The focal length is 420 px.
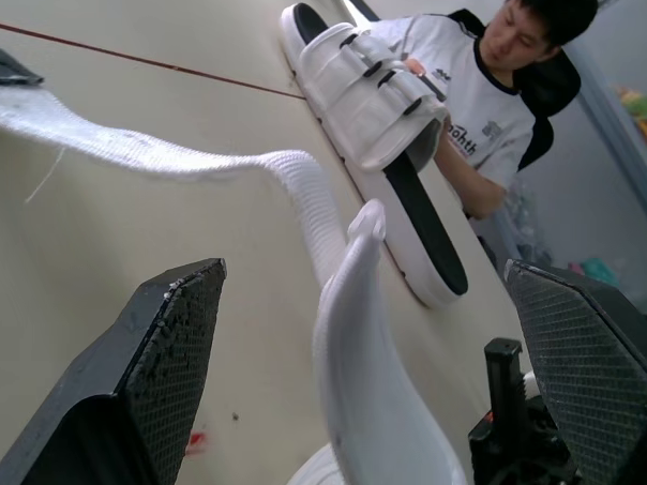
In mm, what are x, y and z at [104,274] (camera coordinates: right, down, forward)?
(-62, 9, 119)

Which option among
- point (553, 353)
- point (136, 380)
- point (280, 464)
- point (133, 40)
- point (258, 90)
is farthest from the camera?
point (258, 90)

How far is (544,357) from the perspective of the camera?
0.275 ft

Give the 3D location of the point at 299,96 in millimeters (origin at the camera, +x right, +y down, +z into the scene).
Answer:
(-18, -106, 307)

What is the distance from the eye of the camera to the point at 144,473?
0.062m

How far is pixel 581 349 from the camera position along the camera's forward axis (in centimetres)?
7.2

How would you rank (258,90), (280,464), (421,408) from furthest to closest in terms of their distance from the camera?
(258,90) → (280,464) → (421,408)

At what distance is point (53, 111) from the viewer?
11.5cm

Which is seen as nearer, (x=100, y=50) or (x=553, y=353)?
(x=553, y=353)

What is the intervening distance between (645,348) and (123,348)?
78 millimetres

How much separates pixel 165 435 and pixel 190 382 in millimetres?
12

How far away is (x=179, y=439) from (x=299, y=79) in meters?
0.286

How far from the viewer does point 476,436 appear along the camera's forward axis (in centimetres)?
18.6

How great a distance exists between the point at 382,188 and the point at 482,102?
0.856 m

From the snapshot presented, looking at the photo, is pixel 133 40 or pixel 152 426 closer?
pixel 152 426

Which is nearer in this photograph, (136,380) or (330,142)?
(136,380)

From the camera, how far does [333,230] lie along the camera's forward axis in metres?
0.092

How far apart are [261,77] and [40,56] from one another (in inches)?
5.90

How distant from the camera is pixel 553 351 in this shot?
0.080m

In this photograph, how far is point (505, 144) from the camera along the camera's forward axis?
1044mm

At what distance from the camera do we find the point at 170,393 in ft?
0.228

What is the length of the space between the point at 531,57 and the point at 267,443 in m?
1.087

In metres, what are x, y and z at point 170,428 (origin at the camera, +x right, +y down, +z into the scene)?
(-0.025, 0.031, 0.070)
